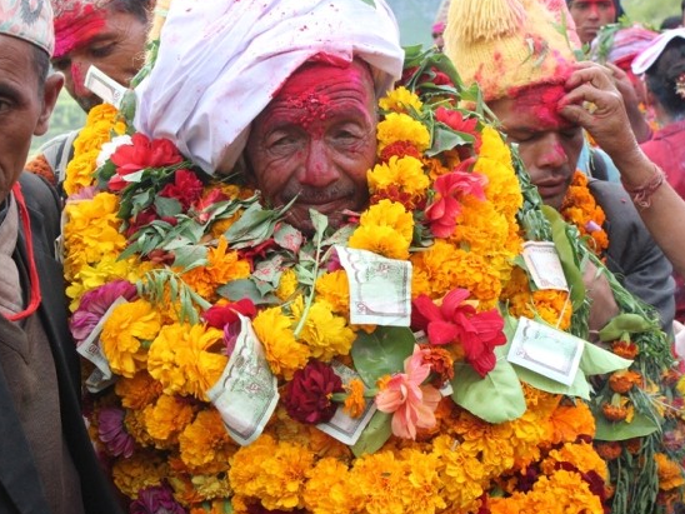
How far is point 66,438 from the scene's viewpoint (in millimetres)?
2998

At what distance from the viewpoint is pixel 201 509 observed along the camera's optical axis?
10.3ft

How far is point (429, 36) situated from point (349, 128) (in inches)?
209

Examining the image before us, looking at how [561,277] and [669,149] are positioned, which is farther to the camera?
[669,149]

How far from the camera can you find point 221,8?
10.8 feet

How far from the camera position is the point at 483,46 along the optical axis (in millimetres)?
4036

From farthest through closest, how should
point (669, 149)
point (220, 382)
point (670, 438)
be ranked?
point (669, 149)
point (670, 438)
point (220, 382)

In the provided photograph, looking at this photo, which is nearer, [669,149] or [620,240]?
[620,240]

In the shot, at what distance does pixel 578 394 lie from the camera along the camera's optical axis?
3.16 metres

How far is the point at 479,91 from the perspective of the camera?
3.79 metres

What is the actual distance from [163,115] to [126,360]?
802 mm

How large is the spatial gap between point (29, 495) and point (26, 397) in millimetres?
276

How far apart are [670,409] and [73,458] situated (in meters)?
2.02

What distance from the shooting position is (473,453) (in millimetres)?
3030

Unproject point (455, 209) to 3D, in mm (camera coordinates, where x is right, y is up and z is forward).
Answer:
(351, 147, 3322)

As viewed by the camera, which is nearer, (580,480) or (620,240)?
(580,480)

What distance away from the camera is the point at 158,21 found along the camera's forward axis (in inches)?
147

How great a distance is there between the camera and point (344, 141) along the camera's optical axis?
3.35m

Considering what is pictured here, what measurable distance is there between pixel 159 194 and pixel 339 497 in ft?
3.73

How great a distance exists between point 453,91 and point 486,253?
28.8 inches

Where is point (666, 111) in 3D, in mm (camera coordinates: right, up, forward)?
(1913, 855, 6316)

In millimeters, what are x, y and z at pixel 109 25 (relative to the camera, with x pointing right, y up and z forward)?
(-931, 923, 4308)

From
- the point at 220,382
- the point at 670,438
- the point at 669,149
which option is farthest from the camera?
the point at 669,149
